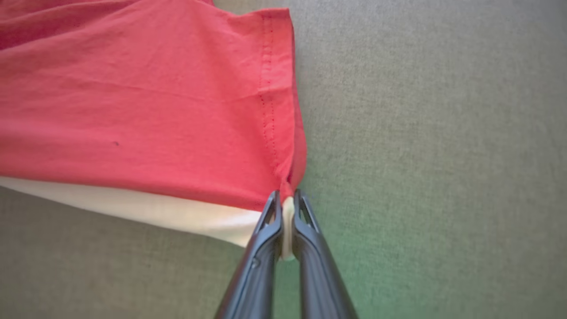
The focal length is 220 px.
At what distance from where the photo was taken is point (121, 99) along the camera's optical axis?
16.9 cm

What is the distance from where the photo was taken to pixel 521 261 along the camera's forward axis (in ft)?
0.413

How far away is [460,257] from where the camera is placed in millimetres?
129

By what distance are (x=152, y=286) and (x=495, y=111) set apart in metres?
0.275

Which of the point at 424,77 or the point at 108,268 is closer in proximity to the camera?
the point at 108,268

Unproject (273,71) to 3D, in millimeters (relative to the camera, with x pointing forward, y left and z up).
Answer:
(163, 8, 80)

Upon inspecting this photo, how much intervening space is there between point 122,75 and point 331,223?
0.656 ft

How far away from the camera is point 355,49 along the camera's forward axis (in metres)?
0.184

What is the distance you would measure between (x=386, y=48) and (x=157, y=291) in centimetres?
25.4

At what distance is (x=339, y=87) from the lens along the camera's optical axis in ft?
0.562

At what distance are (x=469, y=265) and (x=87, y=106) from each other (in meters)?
0.290

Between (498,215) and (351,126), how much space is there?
111mm

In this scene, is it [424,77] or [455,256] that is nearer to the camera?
[455,256]

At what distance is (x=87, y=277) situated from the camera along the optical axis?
145mm

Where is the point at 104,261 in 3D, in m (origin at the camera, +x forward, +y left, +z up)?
(0.146, 0.123, -0.058)

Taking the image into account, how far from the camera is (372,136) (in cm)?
15.6

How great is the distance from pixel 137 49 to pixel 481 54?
0.292m

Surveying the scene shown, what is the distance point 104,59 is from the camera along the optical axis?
0.176m

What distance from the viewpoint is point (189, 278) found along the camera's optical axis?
13.9 centimetres

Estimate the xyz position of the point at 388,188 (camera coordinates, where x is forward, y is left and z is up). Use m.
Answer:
(0.144, -0.069, -0.007)
